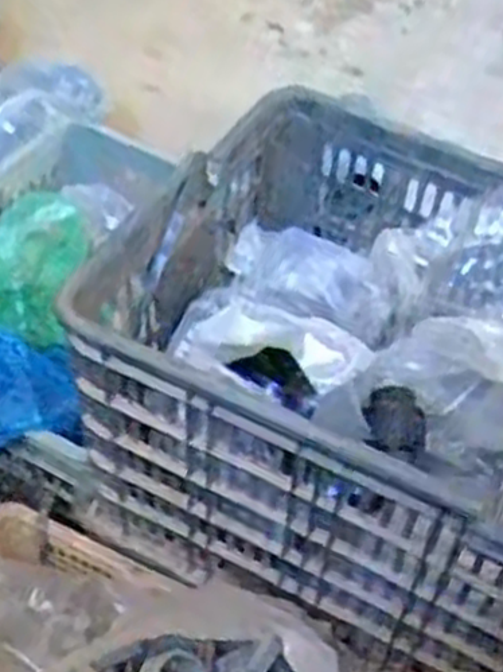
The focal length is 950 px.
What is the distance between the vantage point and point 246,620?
62.6 centimetres

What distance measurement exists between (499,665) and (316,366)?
10.43 inches

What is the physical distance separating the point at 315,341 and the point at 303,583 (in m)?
0.213

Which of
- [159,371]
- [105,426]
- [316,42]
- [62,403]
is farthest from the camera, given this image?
[316,42]

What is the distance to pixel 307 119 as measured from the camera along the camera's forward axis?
88.7 cm

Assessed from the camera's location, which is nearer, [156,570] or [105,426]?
[105,426]

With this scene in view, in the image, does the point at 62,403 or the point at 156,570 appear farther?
the point at 62,403

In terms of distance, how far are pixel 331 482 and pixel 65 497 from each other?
0.452m

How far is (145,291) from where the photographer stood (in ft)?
2.580

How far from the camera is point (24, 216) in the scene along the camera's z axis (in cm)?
117.1

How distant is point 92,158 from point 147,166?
0.233 feet

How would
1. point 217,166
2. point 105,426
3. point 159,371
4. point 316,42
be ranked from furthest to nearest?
point 316,42 > point 217,166 > point 105,426 > point 159,371

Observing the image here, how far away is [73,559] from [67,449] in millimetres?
116

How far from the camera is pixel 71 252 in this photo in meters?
1.196

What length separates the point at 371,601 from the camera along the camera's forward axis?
0.717m

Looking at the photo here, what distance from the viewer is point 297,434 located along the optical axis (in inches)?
24.86

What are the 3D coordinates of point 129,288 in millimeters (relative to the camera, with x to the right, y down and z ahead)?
(-96, -35, 777)

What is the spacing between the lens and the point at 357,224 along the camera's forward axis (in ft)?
3.094

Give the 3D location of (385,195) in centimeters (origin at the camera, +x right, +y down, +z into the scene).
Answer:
(12.7, -12.9, 92.4)

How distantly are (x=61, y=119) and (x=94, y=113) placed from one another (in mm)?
109

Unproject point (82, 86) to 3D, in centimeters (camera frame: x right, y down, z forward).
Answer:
(-24.9, -36.2, 150.1)

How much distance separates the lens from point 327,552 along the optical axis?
704 millimetres
